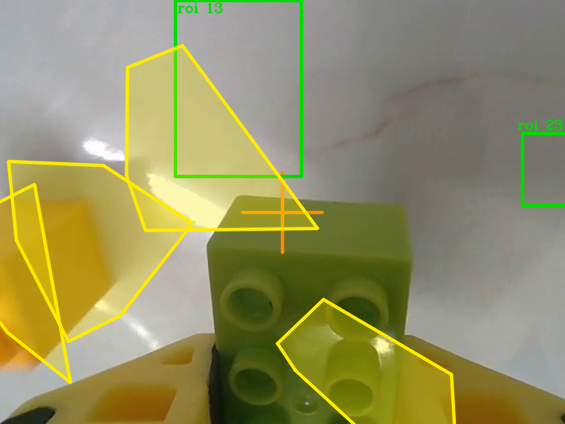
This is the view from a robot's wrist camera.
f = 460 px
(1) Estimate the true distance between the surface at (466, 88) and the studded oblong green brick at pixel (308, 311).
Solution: 2.7 inches.
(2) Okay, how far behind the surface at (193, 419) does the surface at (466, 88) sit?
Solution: 1.7 inches.
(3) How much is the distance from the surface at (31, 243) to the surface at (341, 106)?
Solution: 3.5 inches.
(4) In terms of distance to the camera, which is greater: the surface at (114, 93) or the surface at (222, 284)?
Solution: The surface at (114, 93).
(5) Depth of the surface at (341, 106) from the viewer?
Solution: 4.5 inches.
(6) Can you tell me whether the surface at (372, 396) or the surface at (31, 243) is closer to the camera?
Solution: The surface at (372, 396).
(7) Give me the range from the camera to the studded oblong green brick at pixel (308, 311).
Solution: 2.9 inches.
